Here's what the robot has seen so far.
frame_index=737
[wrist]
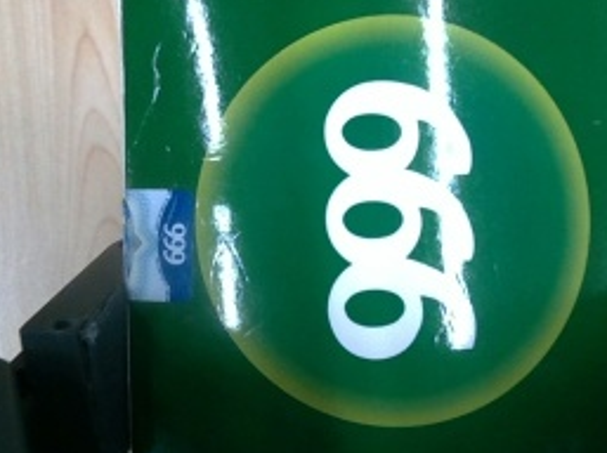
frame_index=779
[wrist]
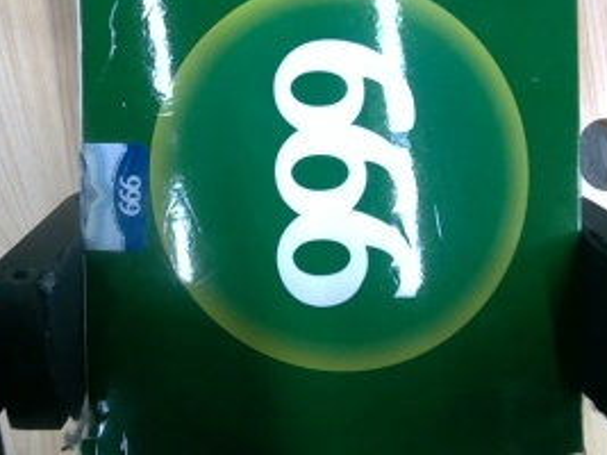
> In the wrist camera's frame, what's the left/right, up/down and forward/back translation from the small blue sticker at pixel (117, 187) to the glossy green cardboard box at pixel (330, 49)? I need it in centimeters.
3.2 to the right; 2.1 up; 0.0 back
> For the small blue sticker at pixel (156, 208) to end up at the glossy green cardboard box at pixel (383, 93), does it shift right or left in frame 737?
right
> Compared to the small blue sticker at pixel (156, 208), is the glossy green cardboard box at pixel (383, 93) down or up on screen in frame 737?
up
